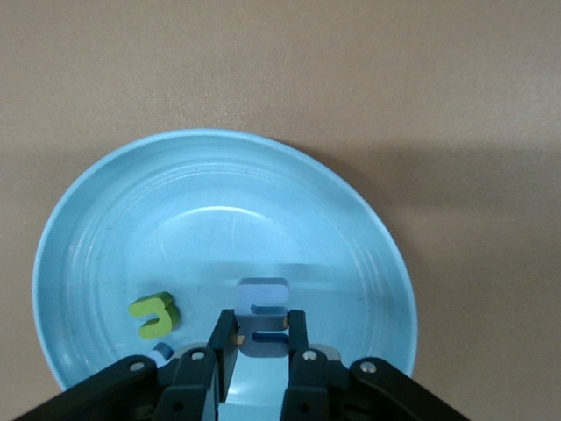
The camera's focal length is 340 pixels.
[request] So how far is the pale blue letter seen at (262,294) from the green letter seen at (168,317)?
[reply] about 7 cm
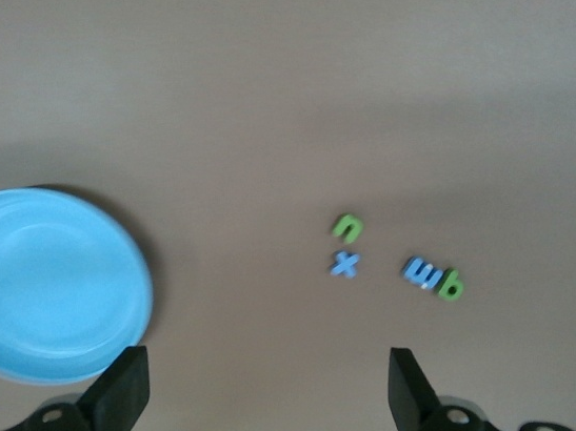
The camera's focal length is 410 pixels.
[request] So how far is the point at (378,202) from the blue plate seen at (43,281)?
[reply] about 34 cm
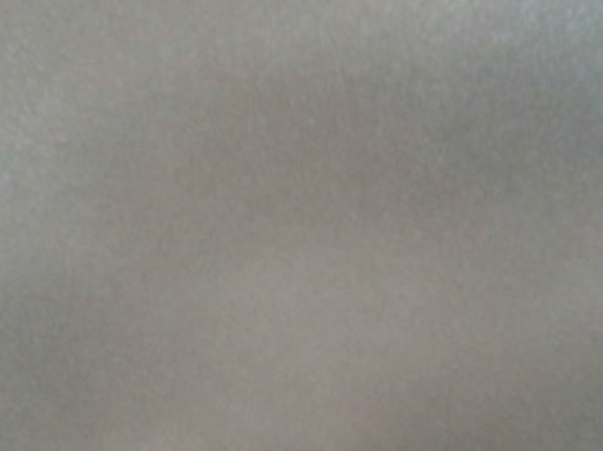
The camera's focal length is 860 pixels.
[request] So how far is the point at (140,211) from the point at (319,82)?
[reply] about 4 cm
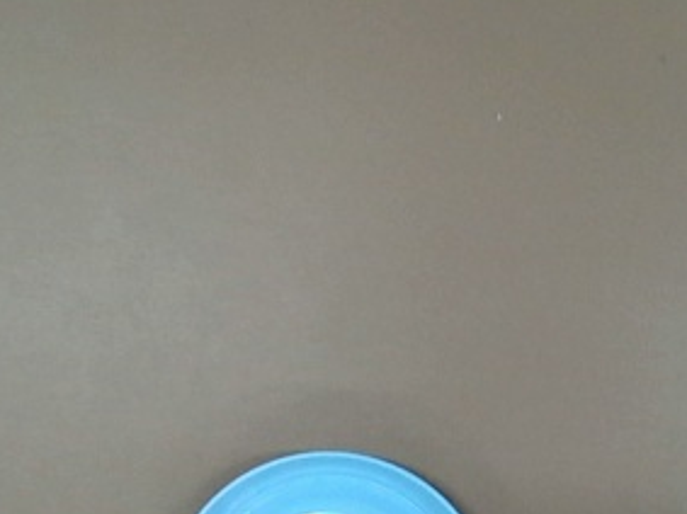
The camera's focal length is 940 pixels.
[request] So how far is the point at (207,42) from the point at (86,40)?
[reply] about 8 cm
